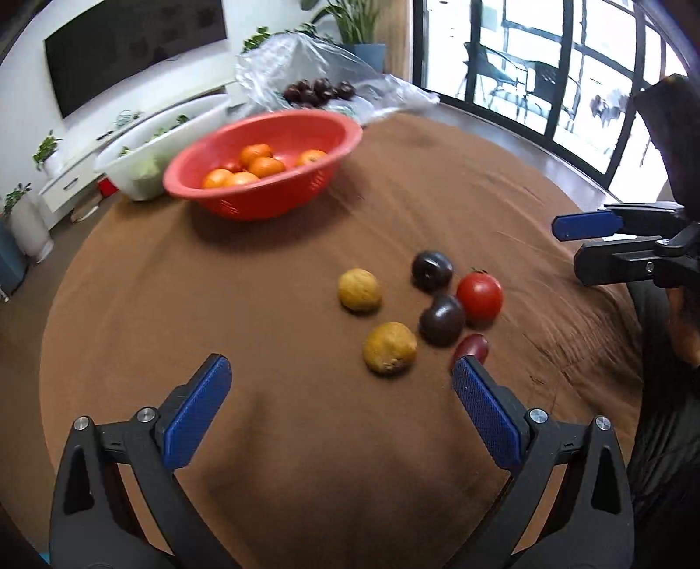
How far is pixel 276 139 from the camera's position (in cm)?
29.6

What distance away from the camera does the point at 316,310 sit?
17.4 cm

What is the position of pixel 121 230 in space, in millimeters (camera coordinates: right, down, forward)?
(-281, -63, 256)

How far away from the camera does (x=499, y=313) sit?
16.3 centimetres

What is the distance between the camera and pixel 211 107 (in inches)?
13.42

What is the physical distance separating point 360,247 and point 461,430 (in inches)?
5.79

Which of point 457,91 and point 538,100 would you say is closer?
point 538,100

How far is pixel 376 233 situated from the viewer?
21.7 centimetres

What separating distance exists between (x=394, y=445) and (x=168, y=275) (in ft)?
0.707

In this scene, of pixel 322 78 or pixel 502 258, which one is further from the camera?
pixel 322 78

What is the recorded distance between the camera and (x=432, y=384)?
139mm

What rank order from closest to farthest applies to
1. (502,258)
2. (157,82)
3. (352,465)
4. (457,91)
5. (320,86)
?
(352,465)
(502,258)
(320,86)
(157,82)
(457,91)

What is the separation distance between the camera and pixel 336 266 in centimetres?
19.7

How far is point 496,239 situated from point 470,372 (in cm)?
16.2

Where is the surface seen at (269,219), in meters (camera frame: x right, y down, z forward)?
(-0.066, -0.055, 0.236)

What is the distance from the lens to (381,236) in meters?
0.215

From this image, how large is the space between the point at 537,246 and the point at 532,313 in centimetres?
8.1

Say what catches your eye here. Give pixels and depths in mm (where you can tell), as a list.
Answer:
- table (219, 307): 179 mm
- red basket (267, 175)
